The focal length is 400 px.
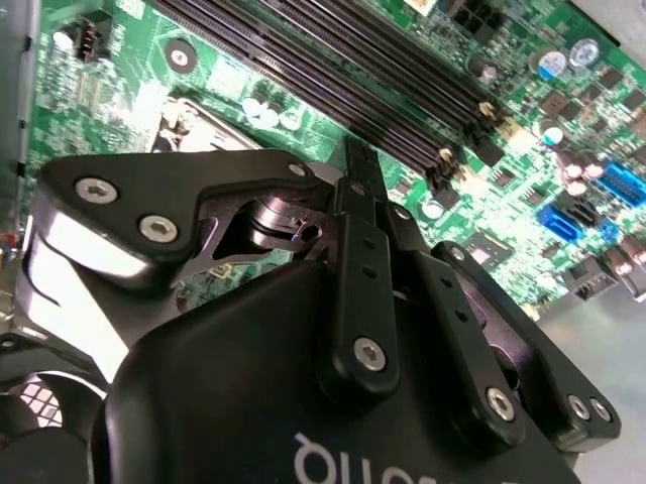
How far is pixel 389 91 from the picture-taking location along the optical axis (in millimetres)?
141

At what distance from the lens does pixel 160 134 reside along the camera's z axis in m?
0.164

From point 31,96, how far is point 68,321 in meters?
0.132

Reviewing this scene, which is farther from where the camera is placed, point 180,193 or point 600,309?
point 600,309

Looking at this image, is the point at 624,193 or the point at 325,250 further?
the point at 624,193

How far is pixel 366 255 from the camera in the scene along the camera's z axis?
9.5 cm

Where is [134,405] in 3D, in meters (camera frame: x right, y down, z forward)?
(-0.025, 0.022, 0.053)

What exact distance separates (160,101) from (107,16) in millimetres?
32

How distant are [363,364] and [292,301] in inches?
0.82

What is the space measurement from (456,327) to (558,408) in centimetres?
3.2

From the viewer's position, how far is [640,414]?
0.473 ft

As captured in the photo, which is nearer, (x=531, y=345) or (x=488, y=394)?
(x=488, y=394)

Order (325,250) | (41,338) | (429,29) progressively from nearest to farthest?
(325,250) → (429,29) → (41,338)

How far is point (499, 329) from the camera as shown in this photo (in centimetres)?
11.4

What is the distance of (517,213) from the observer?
166mm

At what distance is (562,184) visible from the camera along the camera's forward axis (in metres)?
0.155

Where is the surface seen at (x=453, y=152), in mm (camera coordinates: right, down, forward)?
(48, -32, 144)

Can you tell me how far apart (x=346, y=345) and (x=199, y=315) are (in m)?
0.026

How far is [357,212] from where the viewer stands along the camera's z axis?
0.381 ft

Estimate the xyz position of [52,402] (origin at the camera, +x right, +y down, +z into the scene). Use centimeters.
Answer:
(-12.3, 7.4, 18.1)

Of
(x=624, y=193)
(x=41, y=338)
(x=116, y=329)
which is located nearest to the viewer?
(x=116, y=329)

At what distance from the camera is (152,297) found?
0.254ft

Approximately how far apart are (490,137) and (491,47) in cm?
2.9
